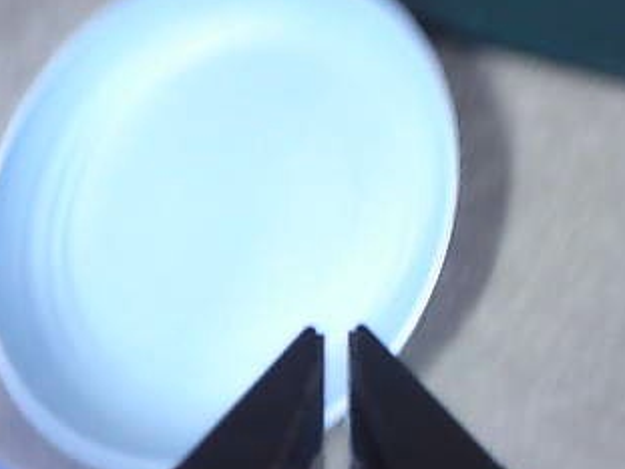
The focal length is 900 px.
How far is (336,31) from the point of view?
0.35m

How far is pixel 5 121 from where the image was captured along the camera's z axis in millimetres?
414

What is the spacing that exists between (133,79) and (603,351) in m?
0.22

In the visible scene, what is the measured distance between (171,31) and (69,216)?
3.50 inches

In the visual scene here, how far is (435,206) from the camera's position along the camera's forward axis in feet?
1.02

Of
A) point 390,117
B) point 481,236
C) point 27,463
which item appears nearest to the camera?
point 481,236

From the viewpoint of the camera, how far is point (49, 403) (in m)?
0.35

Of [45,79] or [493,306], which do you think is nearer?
[493,306]

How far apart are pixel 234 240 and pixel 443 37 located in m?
0.11

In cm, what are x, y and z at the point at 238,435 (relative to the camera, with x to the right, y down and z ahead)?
(-0.7, 2.0, 9.3)

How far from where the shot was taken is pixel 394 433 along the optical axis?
0.09 meters

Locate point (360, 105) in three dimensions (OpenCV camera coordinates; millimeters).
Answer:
(18, -49, 341)

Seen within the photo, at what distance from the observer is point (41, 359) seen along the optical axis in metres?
0.36

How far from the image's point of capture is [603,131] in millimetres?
300

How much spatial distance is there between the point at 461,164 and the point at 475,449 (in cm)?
23.7

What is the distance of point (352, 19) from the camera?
13.30 inches

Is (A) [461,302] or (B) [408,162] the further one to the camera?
(B) [408,162]

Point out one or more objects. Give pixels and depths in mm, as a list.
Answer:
- plate (218, 200): 356 mm
